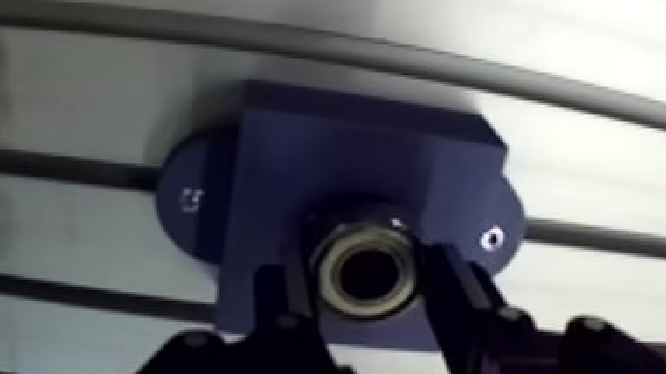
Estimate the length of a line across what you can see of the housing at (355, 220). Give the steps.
True size ≈ 11.8 cm
Endpoints: (155, 194), (519, 242)
Apparent size = sqrt((519 - 155)^2 + (242 - 194)^2) = 367 px
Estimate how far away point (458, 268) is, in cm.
15.9
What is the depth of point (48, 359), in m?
0.25
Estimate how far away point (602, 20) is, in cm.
18.2
